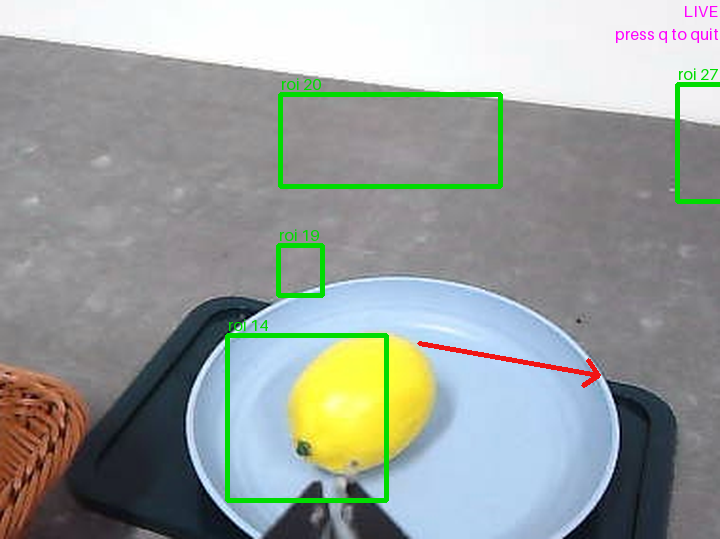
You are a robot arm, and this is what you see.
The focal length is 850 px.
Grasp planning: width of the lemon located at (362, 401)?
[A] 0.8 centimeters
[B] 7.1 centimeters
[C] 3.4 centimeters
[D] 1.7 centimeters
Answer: B
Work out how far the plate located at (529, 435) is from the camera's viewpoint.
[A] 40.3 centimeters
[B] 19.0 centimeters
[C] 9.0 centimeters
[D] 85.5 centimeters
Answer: A
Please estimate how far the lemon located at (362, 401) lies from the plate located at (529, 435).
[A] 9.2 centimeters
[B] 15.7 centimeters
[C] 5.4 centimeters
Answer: A
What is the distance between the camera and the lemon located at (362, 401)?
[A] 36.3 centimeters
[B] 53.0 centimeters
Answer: A
